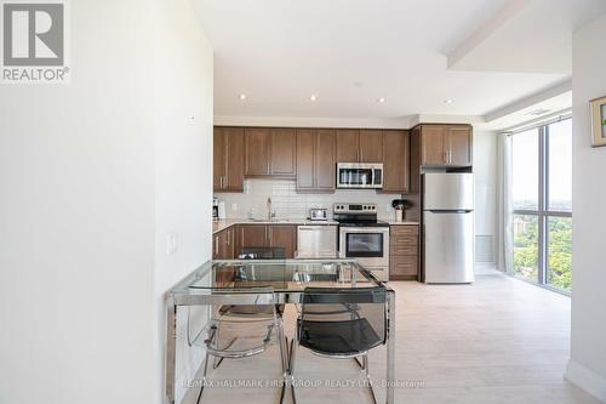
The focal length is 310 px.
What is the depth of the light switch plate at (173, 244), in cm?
171.4
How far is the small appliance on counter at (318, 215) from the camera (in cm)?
512.1
